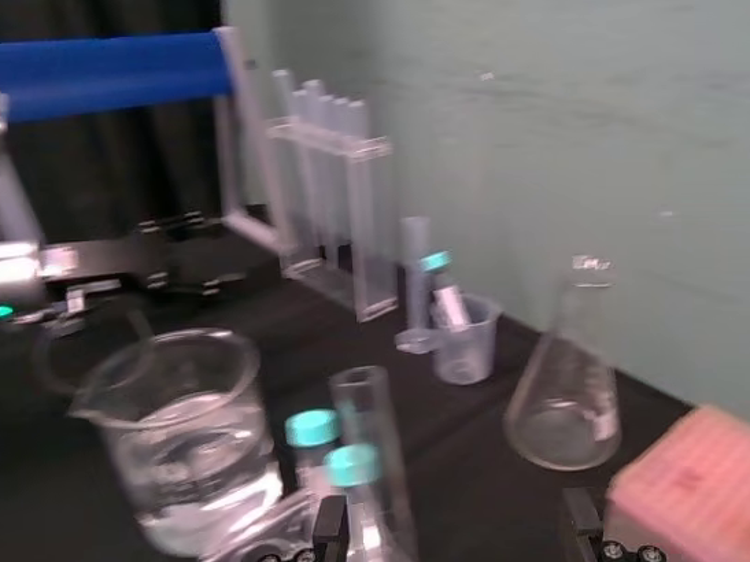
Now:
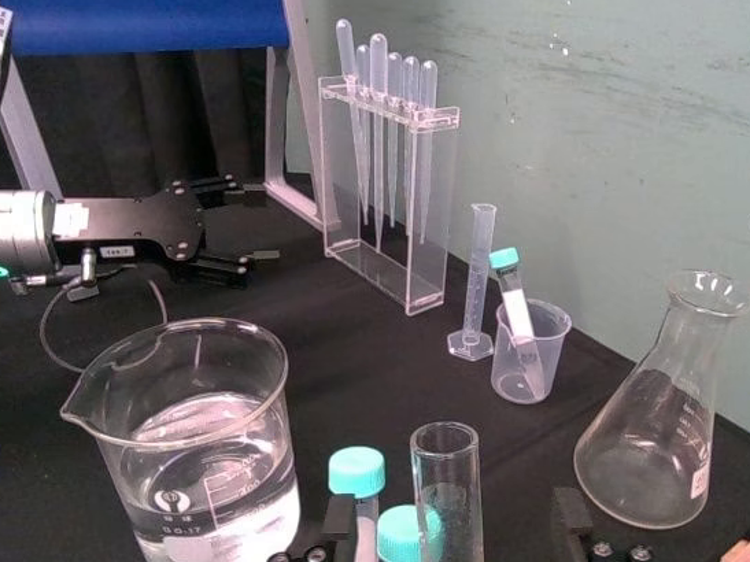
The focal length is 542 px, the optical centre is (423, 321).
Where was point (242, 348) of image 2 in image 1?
[217, 353]
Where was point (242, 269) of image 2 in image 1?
[212, 291]
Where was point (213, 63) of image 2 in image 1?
[167, 111]
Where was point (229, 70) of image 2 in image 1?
[183, 116]
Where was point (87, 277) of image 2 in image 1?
[81, 308]
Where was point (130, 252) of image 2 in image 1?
[114, 285]
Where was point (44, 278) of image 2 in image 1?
[40, 314]
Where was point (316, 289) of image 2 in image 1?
[280, 307]
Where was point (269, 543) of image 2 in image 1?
[254, 510]
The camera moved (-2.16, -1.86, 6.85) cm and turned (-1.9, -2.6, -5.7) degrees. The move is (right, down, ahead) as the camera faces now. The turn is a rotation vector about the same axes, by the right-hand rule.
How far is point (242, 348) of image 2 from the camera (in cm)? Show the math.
In image 1: (217, 353)
Lens distortion: small
Without the rotation = (217, 353) rotated by (1.9, 2.6, 5.7) degrees = (244, 316)
Shift in y = 316 - 348 = -32 px
Pixels from centre = 316 - 321 = -5 px
Depth = (focal length * move down - pixels from centre * move ahead) / shift = (542 * (-1.86) - (-5) * 6.85) / (-32) = (-1008.12 - (-34.25)) / (-32) = -973.87 / (-32) = 30.4 cm
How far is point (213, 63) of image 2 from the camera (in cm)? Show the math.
In image 1: (167, 111)
Lens distortion: small
Without the rotation = (167, 111) rotated by (1.9, 2.6, 5.7) degrees = (216, 71)
Shift in y = 71 - 63 = 8 px, too small to triangulate
Depth: about 83.2 cm
